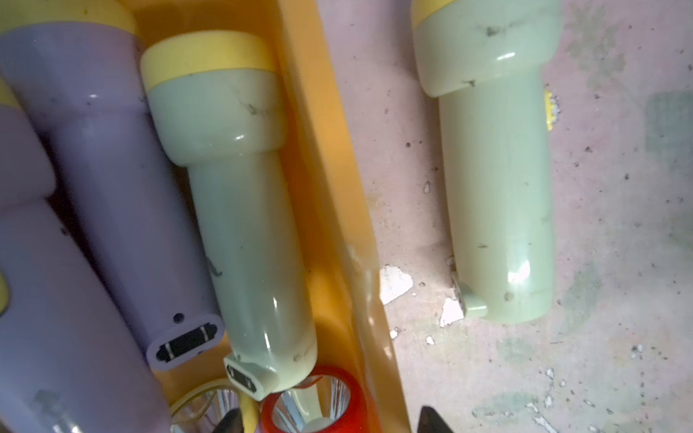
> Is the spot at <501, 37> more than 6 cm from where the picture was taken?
Yes
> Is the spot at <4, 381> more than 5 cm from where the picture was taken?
Yes
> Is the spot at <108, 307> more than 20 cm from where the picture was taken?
No
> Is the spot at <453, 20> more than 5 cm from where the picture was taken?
Yes
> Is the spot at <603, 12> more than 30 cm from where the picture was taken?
No
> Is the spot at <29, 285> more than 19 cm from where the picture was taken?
No
